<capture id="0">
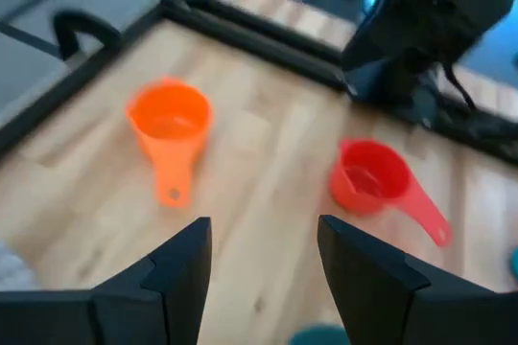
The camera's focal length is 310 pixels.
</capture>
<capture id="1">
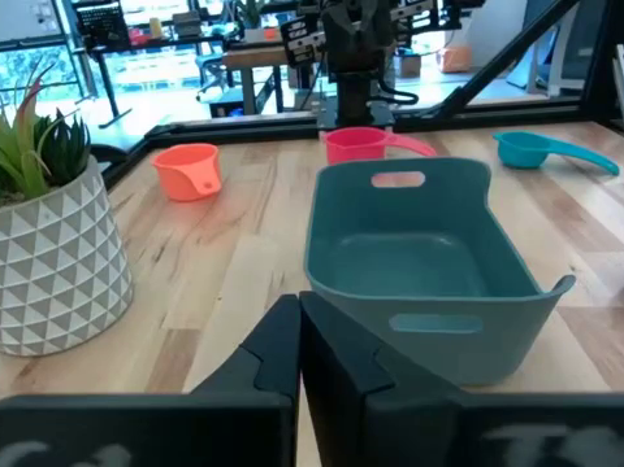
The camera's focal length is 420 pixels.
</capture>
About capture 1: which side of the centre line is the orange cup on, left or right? left
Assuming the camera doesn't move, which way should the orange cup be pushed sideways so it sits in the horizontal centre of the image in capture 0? right
